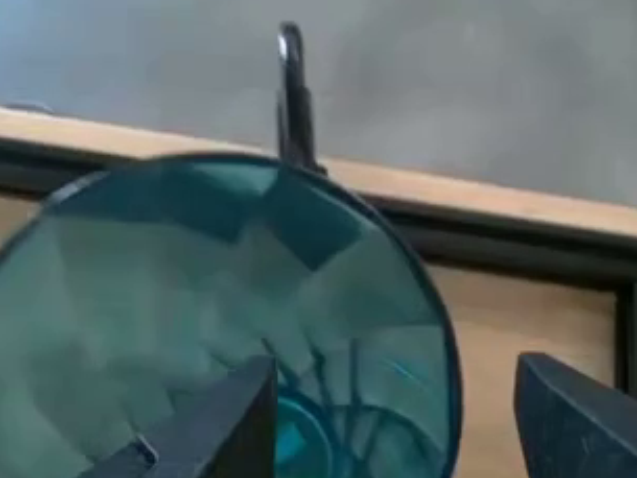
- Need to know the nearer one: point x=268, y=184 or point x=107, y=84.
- point x=268, y=184
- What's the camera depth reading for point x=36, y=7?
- roughly 142.7 centimetres
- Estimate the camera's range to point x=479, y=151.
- roughly 124.8 centimetres
